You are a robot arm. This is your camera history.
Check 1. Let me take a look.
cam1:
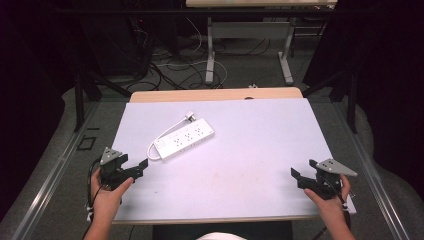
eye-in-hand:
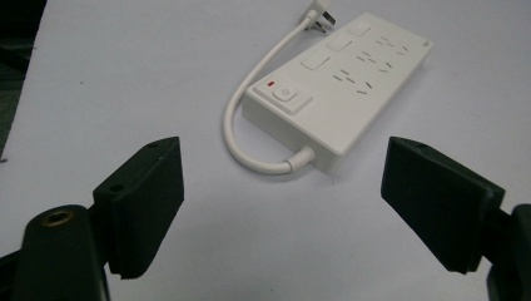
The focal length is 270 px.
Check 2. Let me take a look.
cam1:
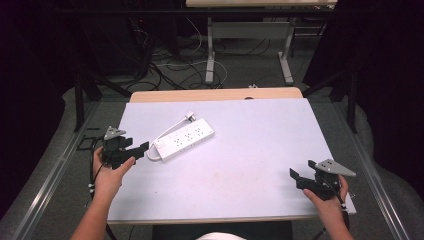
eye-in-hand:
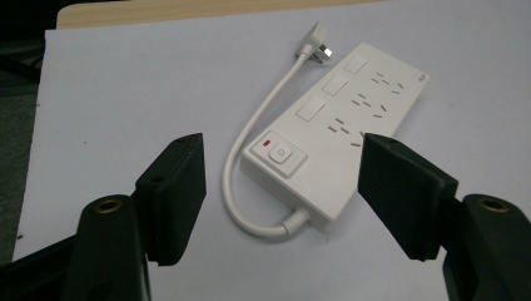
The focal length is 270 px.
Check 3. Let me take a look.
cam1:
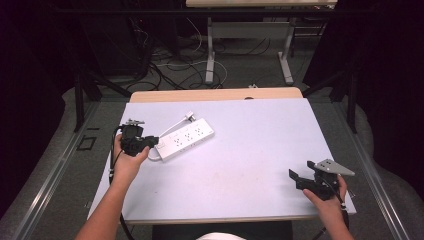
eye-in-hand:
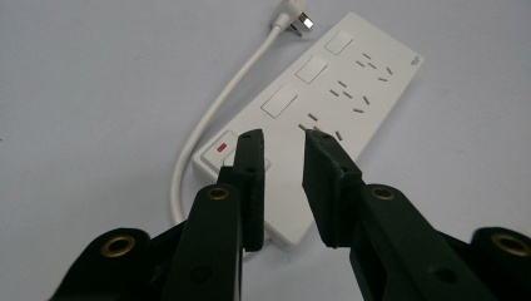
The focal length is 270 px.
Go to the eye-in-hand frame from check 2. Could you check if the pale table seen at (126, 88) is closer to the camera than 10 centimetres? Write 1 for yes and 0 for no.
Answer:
0
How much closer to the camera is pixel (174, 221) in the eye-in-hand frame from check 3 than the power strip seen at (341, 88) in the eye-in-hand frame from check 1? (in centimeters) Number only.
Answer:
4.4
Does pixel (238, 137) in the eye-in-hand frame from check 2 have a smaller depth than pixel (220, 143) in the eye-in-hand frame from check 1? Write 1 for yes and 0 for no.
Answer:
0
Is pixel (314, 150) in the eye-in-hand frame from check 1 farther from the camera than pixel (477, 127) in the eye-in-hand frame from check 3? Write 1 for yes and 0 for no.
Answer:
0
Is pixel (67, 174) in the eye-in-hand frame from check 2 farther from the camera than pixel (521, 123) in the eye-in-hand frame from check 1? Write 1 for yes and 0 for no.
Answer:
0
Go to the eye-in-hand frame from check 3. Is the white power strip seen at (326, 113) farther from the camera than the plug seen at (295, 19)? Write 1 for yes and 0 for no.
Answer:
0
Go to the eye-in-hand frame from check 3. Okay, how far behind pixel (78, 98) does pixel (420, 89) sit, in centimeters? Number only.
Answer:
5.5
